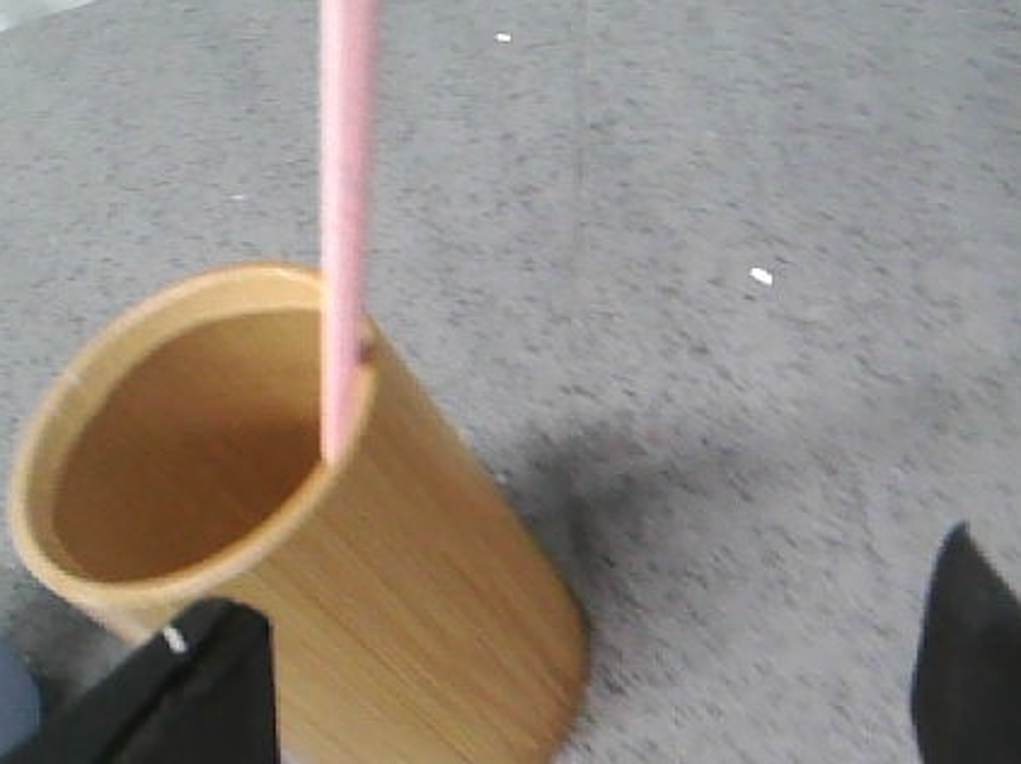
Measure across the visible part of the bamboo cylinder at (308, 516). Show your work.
Physical size ≈ 15.0 cm
Edges: (78, 357), (578, 702)
Size in the image = sqrt((578 - 78)^2 + (702 - 357)^2) = 607 px
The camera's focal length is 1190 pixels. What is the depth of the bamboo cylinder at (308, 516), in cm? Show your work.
Depth = focal length * physical size / size in the image = 1190 * 15.0 / 607 = 29.4 cm
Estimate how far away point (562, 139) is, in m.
0.462
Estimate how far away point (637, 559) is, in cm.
33.6
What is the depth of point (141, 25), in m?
0.634
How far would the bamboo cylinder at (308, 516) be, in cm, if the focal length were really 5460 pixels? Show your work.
Depth = focal length * physical size / size in the image = 5460 * 15.0 / 607 = 134.9 cm
